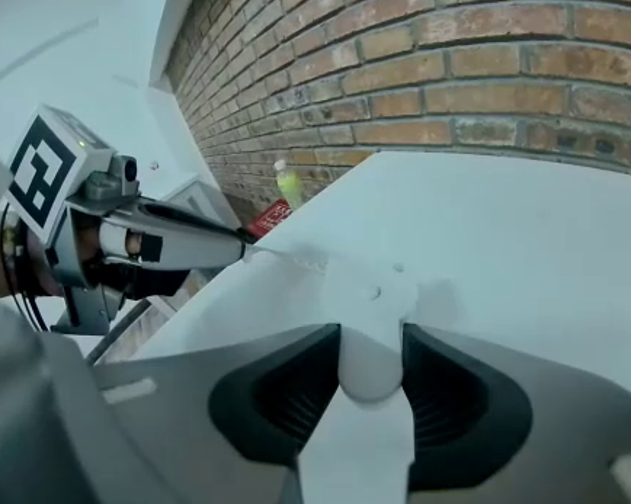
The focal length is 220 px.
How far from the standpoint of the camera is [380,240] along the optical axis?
238mm

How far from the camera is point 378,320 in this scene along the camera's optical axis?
10.3 cm

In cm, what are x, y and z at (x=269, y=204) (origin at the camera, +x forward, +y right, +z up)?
(114.8, -24.3, 24.4)

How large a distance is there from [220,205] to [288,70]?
5.004 feet

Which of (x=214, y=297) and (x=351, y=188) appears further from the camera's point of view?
(x=351, y=188)

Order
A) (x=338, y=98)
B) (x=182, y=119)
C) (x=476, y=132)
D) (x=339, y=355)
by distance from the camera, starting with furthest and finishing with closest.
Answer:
(x=182, y=119)
(x=338, y=98)
(x=476, y=132)
(x=339, y=355)

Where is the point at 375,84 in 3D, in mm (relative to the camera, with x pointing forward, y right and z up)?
(341, 102, 324)

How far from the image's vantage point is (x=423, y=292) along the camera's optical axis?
170mm

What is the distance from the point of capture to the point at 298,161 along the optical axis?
70.5 centimetres

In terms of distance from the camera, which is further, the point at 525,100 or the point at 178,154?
the point at 178,154

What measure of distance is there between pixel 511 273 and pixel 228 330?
0.28 m

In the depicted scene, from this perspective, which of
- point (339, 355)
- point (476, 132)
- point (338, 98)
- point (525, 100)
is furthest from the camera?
point (338, 98)

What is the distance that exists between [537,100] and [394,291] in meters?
0.35

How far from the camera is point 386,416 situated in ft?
0.40

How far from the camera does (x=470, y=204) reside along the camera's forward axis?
215 mm

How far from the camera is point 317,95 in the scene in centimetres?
46.2

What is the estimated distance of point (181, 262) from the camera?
0.505 ft

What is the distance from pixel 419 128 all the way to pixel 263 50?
0.50 metres

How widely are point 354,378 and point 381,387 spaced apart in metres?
0.01

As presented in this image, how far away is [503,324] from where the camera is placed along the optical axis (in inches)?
4.67

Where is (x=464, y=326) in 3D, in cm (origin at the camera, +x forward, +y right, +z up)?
(13.4, 10.5, -5.8)

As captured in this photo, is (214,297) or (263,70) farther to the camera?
(263,70)

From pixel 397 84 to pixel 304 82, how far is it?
0.26 metres
